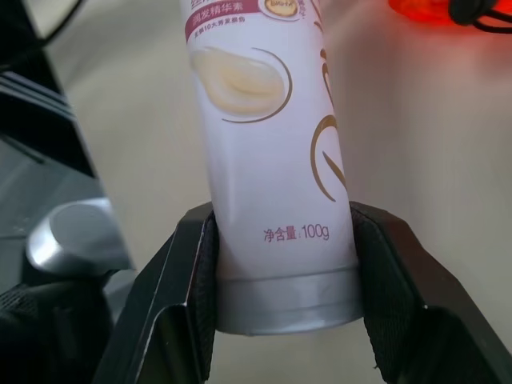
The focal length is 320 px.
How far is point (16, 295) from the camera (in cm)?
28.4
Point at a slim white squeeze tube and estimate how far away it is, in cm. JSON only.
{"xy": [286, 270], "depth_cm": 7.1}
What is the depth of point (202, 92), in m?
0.088
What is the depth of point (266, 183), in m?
0.076
